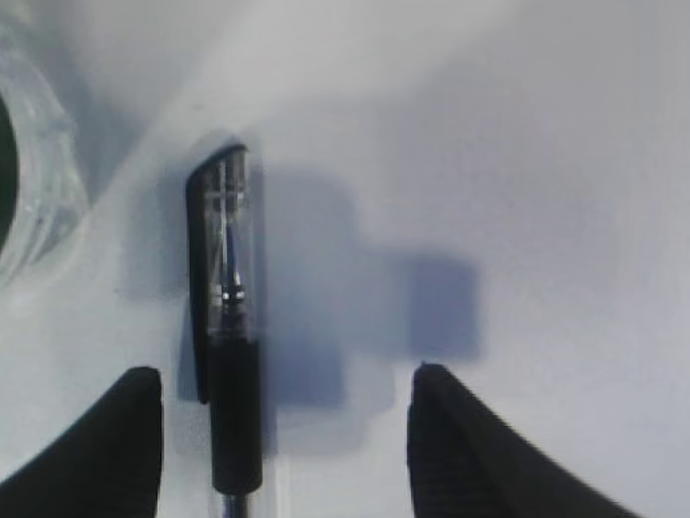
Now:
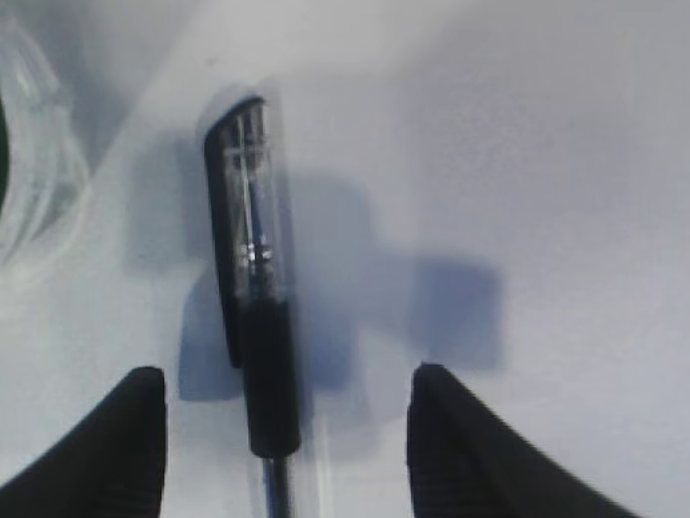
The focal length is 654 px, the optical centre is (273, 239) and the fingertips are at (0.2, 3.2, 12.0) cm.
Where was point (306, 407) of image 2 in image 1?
[269, 445]
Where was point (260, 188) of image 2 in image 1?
[238, 231]
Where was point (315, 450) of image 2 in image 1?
[276, 483]
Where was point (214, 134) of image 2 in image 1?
[197, 175]
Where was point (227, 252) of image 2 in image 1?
[203, 290]
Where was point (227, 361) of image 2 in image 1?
[196, 395]
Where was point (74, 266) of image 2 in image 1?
[68, 292]
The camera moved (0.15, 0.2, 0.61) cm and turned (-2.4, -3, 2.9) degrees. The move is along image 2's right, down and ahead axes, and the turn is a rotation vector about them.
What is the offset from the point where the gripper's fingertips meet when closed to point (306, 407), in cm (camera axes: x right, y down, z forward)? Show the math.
Same point in image 1: (269, 445)
Lens distortion: small
Corrected for the turn = (269, 445) rotated by (2.4, 3, -2.9) degrees = (313, 415)
Disparity in y = 415 − 407 = 8 px, too small to triangulate
Depth by eye ≈ 13.0 cm
Right of the camera = (x − centre x) × depth ÷ focal length = (306 − 273) × 13.0 ÷ 654 = 0.7 cm
Down from the camera = (y − centre y) × depth ÷ focal length = (407 − 239) × 13.0 ÷ 654 = 3.3 cm
From the fingertips = (right, down, depth) − fingertips = (0.7, 3.3, 13.0) − (0.2, 3.2, 12.0) = (0.5, 0.1, 1.0) cm
Between the fingers? maybe
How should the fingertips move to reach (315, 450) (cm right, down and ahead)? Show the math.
Same point in image 1: (276, 483)
Lens distortion: small
Corrected for the turn = (276, 483) rotated by (2.4, 3, -2.9) degrees = (321, 451)
Disparity in x = 321 − 315 = 6 px, too small to triangulate
Depth by eye ≈ 13.2 cm
Right of the camera = (x − centre x) × depth ÷ focal length = (315 − 273) × 13.2 ÷ 654 = 0.8 cm
Down from the camera = (y − centre y) × depth ÷ focal length = (450 − 239) × 13.2 ÷ 654 = 4.3 cm
From the fingertips = (right, down, depth) − fingertips = (0.8, 4.3, 13.2) − (0.2, 3.2, 12.0) = (0.6, 1.1, 1.2) cm
Between the fingers? maybe
